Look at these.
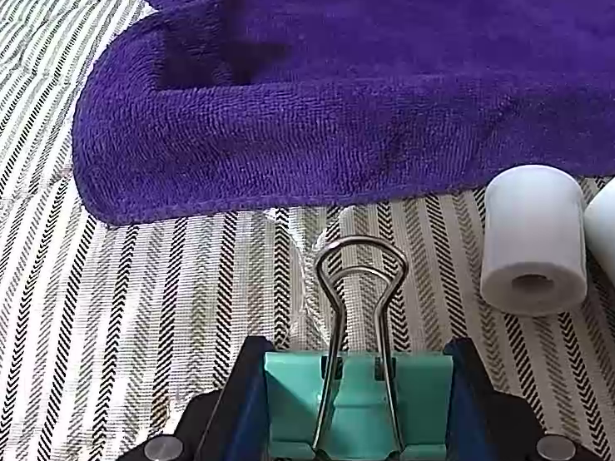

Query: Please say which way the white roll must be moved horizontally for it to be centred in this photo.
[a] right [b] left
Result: b
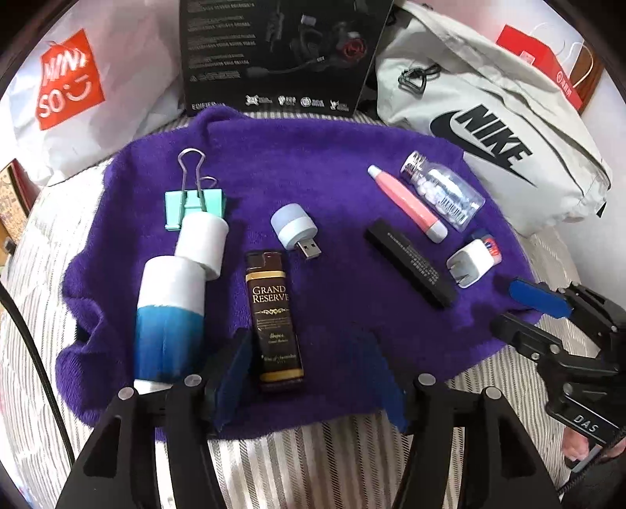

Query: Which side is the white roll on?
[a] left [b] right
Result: a
